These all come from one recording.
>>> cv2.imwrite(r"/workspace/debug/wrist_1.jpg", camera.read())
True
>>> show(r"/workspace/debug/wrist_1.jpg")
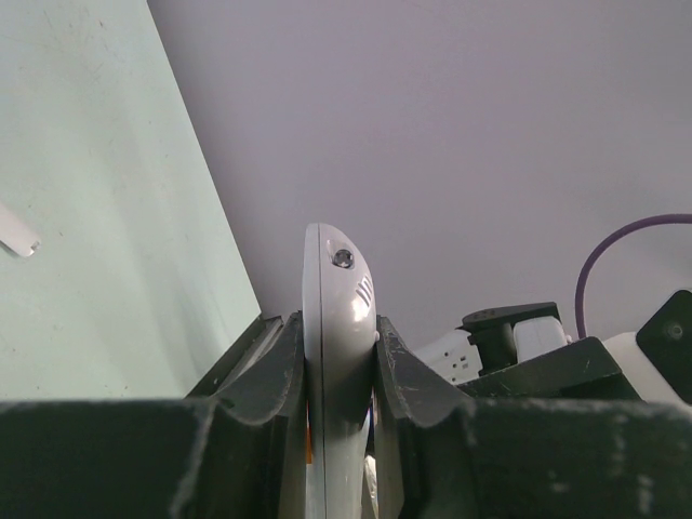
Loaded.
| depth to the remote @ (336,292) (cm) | 10.7 |
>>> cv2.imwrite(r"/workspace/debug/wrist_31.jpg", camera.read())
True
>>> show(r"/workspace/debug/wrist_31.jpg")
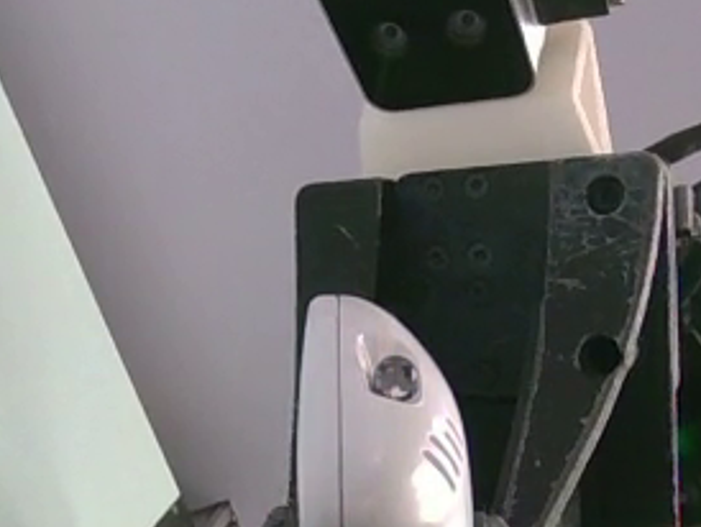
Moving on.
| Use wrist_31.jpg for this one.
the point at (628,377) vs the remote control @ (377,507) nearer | remote control @ (377,507) |
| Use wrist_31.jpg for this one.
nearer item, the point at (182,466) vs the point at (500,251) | point at (500,251) |
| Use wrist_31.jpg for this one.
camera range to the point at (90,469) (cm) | 66.0 |
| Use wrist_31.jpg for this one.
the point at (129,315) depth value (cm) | 83.3 |
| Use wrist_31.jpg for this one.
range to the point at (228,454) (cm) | 83.7 |
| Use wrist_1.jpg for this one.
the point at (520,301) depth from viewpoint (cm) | 79.5 |
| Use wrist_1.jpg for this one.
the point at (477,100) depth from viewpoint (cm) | 73.4 |
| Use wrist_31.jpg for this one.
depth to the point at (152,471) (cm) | 75.4 |
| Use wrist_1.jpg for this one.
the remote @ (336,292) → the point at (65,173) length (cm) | 41.3 |
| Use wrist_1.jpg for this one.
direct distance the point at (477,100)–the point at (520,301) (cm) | 37.5 |
